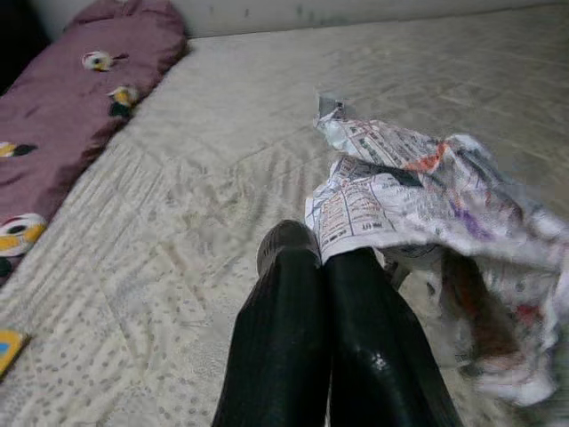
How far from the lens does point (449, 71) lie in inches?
33.11

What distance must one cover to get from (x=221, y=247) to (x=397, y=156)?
0.418 metres

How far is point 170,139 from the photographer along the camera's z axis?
2.555 feet

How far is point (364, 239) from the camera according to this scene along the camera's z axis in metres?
0.080

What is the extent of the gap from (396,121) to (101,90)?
0.754m

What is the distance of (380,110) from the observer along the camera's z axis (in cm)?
75.3

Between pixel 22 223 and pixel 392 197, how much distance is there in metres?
0.679

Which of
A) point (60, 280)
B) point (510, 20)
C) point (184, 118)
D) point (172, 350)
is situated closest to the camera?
point (172, 350)

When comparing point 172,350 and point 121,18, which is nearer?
point 172,350

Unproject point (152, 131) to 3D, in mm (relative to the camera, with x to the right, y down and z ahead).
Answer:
(-298, -182, 814)

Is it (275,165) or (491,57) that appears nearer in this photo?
(275,165)

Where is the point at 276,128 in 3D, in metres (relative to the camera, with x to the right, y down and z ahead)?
(-0.015, -0.173, 0.750)

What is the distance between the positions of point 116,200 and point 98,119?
0.301m

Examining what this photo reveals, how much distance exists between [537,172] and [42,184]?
843 millimetres

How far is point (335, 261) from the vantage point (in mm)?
74

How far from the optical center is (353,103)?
789 millimetres

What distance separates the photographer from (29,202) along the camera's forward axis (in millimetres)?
631

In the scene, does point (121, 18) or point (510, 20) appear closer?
point (510, 20)

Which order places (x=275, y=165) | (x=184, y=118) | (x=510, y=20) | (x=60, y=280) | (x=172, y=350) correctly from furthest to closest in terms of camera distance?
(x=510, y=20) > (x=184, y=118) > (x=275, y=165) > (x=60, y=280) > (x=172, y=350)

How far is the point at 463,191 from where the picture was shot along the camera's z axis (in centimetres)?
11.9

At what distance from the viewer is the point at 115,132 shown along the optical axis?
0.832m

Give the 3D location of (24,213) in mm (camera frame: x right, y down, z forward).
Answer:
(-443, 3, 615)
